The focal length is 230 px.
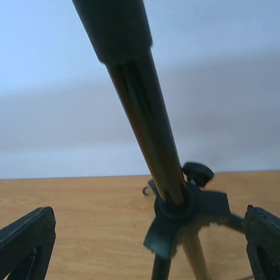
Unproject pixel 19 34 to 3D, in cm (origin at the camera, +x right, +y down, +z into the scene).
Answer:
(-17.2, -15.1, 33.1)

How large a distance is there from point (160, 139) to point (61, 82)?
0.318m

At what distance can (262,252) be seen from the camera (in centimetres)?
8.0

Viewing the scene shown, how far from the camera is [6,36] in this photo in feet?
1.108

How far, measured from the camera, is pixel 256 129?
384 millimetres

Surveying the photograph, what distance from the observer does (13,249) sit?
6.8 cm

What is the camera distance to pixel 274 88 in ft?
1.062

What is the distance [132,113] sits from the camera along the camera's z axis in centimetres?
10.2

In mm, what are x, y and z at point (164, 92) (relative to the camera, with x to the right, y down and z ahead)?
(39, -75, 361)

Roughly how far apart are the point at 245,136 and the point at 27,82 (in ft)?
1.278

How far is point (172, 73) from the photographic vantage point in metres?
0.334

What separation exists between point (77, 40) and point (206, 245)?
38.6 cm

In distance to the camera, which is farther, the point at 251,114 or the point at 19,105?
the point at 19,105

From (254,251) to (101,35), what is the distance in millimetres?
95

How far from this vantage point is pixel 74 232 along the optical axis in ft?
1.578

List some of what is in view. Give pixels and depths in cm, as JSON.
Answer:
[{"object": "pole", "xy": [138, 117], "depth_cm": 10.2}]

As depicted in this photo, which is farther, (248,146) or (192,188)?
(248,146)

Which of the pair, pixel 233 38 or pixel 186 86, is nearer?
pixel 233 38
